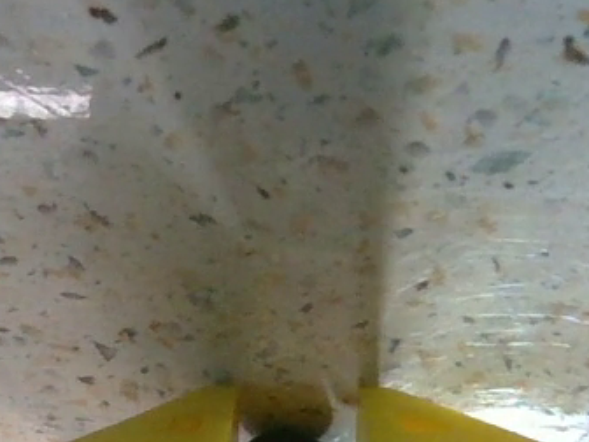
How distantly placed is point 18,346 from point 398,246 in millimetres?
50

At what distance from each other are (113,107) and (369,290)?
35 millimetres

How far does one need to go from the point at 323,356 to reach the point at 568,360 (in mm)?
30

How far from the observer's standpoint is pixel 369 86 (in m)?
0.060

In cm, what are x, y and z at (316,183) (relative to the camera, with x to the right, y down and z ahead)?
(0.2, -0.4, 6.8)

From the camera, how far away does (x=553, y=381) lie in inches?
3.52

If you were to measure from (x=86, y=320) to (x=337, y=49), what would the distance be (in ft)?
0.154

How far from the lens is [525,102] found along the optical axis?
6.1 cm

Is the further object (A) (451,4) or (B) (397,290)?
(B) (397,290)

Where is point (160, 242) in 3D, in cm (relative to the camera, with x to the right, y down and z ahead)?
(-1.5, 0.2, 7.5)

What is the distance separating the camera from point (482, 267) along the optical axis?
0.248 ft

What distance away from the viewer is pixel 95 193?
0.070 m

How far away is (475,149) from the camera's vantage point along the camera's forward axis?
2.55 inches

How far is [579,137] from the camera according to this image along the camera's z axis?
63mm

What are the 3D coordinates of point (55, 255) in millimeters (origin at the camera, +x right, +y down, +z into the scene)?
(-27, 4, 76)

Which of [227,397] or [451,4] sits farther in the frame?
[227,397]

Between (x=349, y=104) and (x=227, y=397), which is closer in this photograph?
(x=349, y=104)

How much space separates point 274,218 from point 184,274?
0.53 inches

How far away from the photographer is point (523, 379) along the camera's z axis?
0.089 m

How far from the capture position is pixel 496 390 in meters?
0.091

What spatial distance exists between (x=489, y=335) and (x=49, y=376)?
0.057 meters
